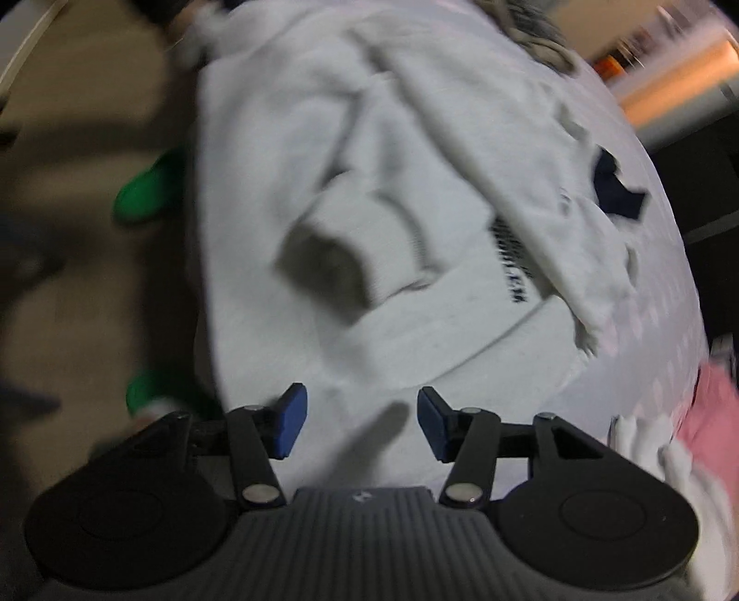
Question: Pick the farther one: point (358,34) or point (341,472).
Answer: Point (358,34)

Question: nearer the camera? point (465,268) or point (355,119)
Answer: Point (355,119)

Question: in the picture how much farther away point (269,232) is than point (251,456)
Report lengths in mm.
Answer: About 130 millimetres

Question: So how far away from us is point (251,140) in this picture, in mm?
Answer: About 206 millimetres

